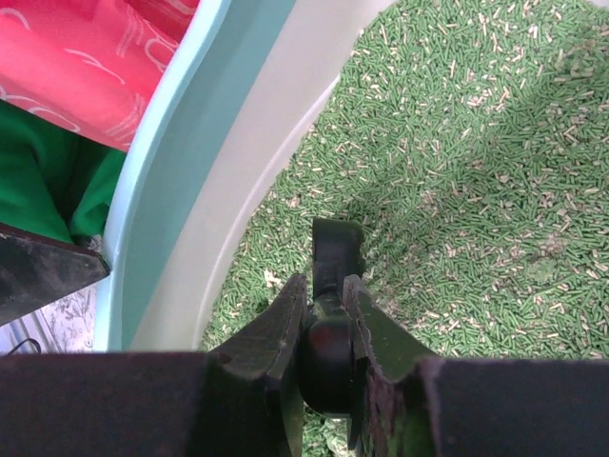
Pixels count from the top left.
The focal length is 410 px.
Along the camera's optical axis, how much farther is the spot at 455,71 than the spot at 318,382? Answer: Looks like 0.140 metres.
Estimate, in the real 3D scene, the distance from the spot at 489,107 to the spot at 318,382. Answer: ~0.202 metres
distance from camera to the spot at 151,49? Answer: Looks like 0.264 metres.
